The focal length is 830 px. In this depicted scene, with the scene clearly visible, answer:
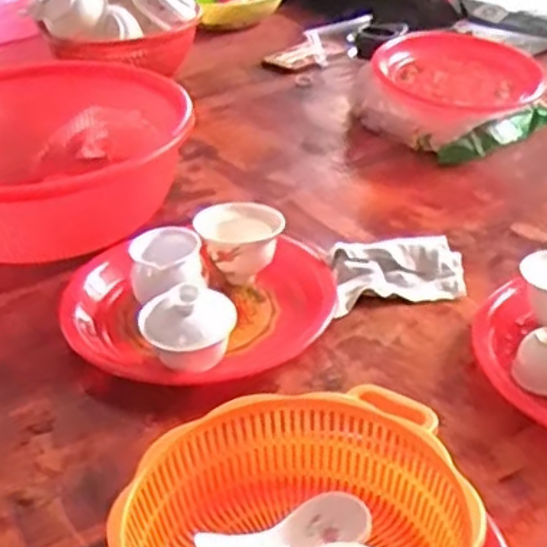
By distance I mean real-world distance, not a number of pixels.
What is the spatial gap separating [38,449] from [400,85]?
28.58 inches

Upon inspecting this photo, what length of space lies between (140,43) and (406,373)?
0.752 metres

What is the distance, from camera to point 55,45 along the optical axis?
133.3cm

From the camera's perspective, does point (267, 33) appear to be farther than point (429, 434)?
Yes

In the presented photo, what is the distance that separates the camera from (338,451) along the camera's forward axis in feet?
1.960

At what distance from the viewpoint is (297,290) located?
84.1 cm

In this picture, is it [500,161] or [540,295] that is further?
[500,161]

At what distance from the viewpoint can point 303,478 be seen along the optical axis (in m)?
0.611

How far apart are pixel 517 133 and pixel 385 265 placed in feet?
1.314

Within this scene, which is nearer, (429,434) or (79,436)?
(429,434)

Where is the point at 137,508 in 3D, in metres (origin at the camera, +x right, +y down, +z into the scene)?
(-0.087, 0.150, 0.518)

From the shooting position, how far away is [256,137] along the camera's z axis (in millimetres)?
1190

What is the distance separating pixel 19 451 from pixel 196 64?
94.9 cm

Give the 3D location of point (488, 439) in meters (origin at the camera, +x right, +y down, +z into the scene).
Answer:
(0.173, 0.134, 0.657)

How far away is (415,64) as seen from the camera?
1.168 metres

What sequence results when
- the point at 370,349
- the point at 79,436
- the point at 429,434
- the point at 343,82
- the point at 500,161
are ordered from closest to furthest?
1. the point at 429,434
2. the point at 79,436
3. the point at 370,349
4. the point at 500,161
5. the point at 343,82

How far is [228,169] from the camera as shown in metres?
1.098

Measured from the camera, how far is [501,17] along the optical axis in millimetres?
1519

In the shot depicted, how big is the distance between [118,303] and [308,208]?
0.963ft

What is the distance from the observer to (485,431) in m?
0.667

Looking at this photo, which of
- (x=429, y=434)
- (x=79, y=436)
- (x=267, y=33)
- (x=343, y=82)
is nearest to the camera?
(x=429, y=434)

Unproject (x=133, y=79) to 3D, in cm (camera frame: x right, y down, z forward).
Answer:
(-18.8, -25.8, 112.5)

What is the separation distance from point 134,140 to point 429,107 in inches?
15.67
